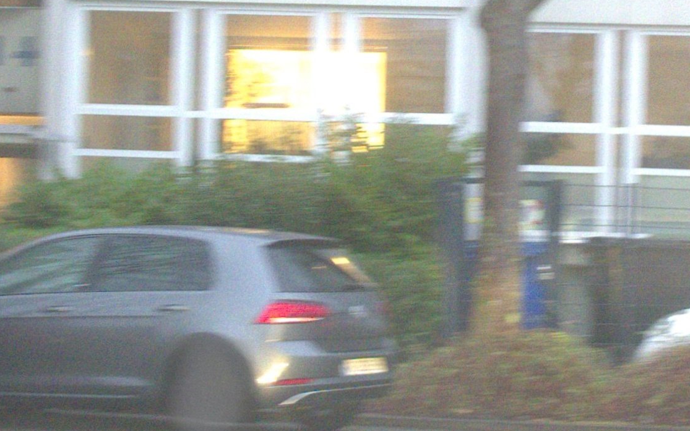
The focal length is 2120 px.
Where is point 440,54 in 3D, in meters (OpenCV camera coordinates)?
(1.47, -2.45, 32.55)

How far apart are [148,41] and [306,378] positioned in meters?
17.8

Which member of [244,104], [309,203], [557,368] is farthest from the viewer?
[244,104]

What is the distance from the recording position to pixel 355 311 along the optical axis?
1433cm

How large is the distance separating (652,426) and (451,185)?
24.6ft

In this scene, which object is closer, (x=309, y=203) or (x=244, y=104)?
(x=309, y=203)

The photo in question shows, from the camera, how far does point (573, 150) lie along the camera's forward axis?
28746mm

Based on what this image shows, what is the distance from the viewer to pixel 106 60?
91.4 feet

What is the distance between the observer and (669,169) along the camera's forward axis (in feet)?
93.3

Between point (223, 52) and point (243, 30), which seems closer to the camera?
point (243, 30)

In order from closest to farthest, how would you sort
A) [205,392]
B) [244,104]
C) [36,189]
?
1. [205,392]
2. [36,189]
3. [244,104]

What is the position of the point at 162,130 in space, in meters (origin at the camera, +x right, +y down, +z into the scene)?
(-2.64, -1.22, 30.85)

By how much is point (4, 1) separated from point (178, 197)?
943 centimetres

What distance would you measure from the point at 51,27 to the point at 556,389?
14.1 meters

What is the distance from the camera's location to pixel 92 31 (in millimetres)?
27757

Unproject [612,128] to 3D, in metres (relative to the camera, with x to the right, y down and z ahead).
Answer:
(3.61, -1.17, 28.55)

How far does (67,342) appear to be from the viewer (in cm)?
1466

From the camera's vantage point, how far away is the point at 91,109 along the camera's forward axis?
27.8 m

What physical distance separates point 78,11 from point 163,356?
1407 cm

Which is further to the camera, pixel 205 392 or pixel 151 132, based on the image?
pixel 151 132

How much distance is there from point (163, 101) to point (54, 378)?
518 inches

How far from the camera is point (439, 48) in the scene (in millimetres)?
32543

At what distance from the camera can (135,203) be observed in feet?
81.0
